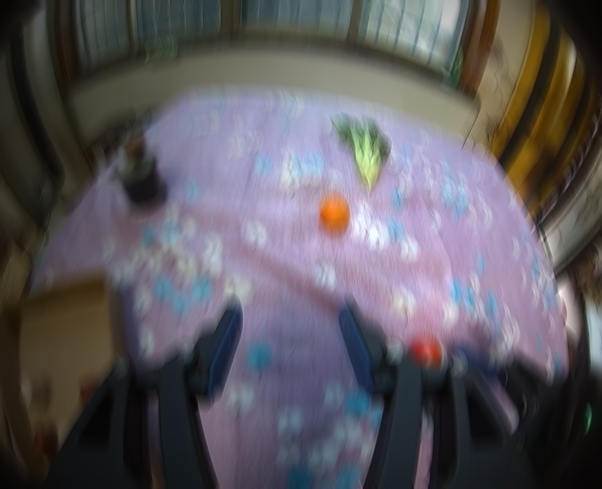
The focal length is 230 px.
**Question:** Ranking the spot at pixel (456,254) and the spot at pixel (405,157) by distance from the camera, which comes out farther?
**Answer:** spot at pixel (405,157)

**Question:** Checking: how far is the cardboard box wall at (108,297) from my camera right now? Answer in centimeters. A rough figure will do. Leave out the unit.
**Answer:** 15

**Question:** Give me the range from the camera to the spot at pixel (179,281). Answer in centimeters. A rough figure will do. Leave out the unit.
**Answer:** 21

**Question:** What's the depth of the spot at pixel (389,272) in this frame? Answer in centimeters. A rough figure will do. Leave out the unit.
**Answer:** 22

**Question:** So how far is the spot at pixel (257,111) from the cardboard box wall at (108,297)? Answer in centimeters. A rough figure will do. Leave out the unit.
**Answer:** 43

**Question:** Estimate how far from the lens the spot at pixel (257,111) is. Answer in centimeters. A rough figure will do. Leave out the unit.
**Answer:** 42

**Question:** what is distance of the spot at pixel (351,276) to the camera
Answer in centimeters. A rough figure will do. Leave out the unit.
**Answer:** 22

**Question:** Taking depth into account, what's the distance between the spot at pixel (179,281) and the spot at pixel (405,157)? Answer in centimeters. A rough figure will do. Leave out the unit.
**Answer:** 41

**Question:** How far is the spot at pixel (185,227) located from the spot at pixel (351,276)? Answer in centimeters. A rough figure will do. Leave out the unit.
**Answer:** 19

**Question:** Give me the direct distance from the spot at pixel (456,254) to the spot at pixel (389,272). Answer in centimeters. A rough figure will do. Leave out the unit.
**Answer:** 12

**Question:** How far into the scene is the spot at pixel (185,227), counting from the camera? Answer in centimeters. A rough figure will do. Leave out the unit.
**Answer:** 24

